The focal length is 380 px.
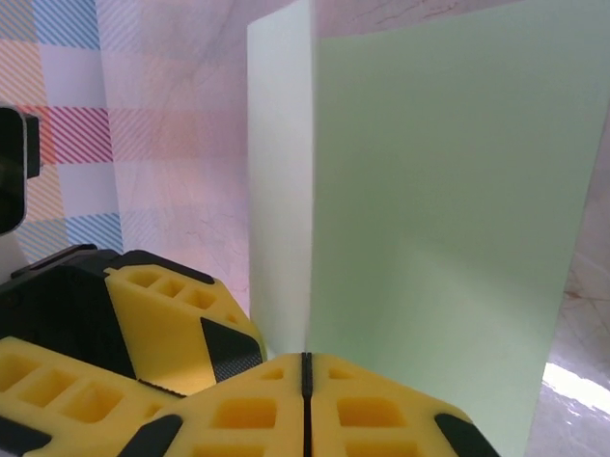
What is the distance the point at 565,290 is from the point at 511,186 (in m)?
0.028

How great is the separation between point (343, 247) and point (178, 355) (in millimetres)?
75

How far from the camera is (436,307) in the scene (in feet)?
0.398

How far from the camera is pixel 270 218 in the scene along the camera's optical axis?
0.203 m

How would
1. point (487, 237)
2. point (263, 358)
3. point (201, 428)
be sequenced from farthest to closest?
point (263, 358) > point (487, 237) > point (201, 428)

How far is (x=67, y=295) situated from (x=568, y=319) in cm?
16.2

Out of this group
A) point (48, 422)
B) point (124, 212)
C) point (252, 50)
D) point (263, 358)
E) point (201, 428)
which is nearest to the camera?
point (201, 428)

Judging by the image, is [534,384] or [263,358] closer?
[534,384]

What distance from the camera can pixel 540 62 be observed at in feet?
0.287

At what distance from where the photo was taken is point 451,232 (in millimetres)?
113

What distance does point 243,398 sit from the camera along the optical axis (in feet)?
0.228

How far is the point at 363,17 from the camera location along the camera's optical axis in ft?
0.425

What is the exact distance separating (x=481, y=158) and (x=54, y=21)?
0.684 meters

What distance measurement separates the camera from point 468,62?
102mm

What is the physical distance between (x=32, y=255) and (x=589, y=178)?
72.3cm

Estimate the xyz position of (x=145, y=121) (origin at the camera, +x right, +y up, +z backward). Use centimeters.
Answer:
(-16.7, 11.1, -39.3)

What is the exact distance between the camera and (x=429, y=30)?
110mm

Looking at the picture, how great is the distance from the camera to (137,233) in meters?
0.506

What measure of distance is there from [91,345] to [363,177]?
124 millimetres

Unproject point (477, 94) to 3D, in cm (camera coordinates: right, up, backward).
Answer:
(4.6, 3.6, -10.1)

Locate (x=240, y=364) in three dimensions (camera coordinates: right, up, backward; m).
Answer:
(-0.022, -0.047, -0.128)

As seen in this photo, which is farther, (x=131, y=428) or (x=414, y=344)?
(x=414, y=344)
